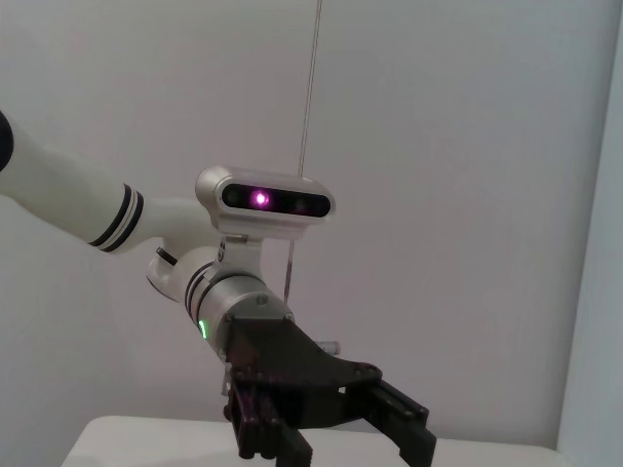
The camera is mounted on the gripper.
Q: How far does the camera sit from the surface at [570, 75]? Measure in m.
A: 0.741 metres
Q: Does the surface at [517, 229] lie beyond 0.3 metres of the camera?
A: Yes
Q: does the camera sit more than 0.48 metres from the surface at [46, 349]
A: Yes
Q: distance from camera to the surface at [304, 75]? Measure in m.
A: 0.721 metres
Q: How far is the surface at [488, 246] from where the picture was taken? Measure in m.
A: 0.762 metres
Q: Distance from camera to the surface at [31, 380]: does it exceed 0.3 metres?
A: Yes
